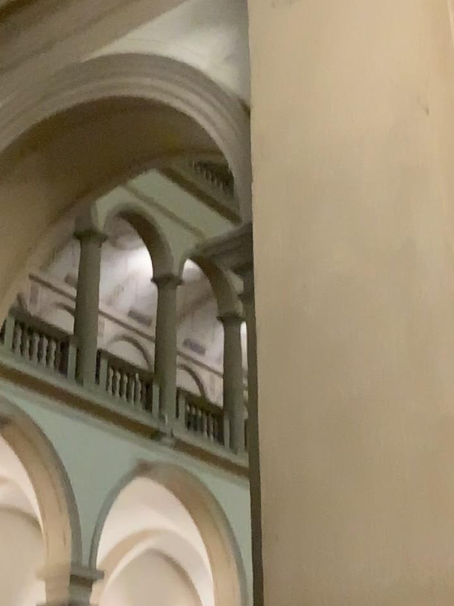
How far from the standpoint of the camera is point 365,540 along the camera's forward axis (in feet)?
7.43

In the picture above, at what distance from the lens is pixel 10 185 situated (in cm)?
425

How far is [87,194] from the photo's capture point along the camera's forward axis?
14.3ft

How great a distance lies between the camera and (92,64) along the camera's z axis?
12.3 feet

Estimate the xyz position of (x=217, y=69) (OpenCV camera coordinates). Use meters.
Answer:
(-0.03, -0.78, 3.42)

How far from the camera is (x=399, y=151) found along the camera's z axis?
2.56 m

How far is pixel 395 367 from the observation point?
2371 mm

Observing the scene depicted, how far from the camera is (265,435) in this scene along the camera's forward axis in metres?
2.51

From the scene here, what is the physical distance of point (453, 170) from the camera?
2.57 m

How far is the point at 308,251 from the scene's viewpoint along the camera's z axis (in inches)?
103

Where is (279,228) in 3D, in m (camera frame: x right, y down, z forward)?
(0.14, -0.20, 2.73)

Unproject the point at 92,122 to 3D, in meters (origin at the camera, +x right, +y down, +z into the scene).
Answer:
(-0.53, -0.71, 4.03)
